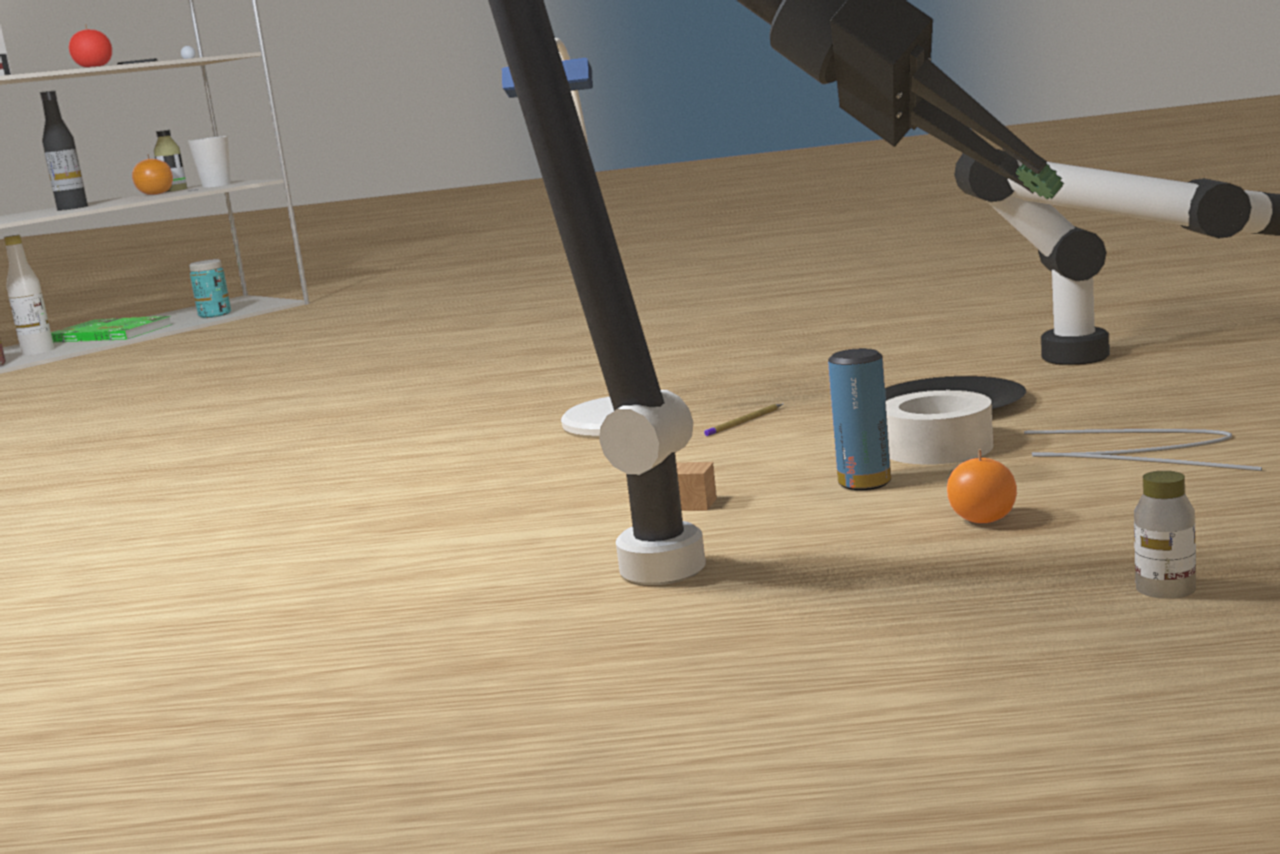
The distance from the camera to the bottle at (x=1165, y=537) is three feet.
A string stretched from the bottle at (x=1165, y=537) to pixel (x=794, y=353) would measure three feet.
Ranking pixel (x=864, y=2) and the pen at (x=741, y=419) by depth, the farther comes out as the pen at (x=741, y=419).
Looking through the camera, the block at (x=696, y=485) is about five feet away.
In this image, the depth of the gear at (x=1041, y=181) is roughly three feet.
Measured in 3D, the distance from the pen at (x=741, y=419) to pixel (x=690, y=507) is one foot.
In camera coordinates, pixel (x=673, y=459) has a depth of four feet.
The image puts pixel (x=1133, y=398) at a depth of five feet.
